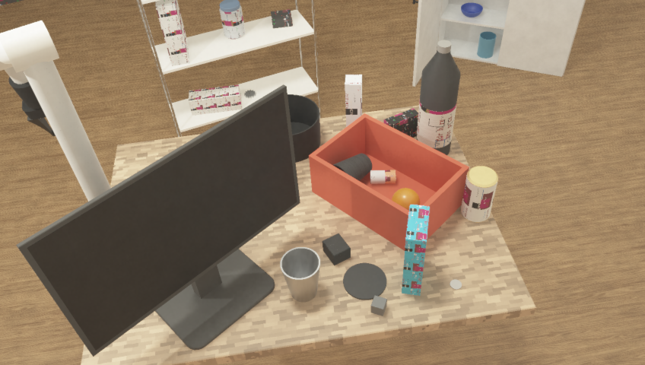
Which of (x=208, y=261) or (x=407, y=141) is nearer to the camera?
(x=208, y=261)

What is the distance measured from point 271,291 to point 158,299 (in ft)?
0.769

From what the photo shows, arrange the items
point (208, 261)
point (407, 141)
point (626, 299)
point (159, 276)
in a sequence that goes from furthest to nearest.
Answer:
point (626, 299), point (407, 141), point (208, 261), point (159, 276)

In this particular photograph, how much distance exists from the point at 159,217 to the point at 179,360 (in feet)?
1.032

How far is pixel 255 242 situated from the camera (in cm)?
130.4

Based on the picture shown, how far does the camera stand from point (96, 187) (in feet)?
3.424

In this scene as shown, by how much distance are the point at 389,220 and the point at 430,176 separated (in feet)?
0.631

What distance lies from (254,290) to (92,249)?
0.388 metres

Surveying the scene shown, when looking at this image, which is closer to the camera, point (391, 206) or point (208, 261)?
point (208, 261)

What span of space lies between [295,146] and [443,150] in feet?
1.225

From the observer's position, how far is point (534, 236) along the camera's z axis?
2.147 metres

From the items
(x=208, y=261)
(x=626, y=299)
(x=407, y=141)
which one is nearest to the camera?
(x=208, y=261)

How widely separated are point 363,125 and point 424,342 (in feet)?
2.726

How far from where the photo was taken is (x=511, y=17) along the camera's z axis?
2.722 m

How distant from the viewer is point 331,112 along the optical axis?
2.730 meters

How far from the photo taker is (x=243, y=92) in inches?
94.72

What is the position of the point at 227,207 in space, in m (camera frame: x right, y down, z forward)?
(-0.180, 0.047, 1.092)

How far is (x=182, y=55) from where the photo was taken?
2.059 meters

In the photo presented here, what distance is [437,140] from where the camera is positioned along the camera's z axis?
1.416 metres

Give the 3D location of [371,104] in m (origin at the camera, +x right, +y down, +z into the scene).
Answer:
(0.235, -0.374, 2.759)

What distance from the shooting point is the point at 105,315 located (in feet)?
3.273

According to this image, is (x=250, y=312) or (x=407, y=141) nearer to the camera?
(x=250, y=312)

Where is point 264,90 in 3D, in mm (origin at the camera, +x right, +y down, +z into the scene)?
(-243, -383, 2406)
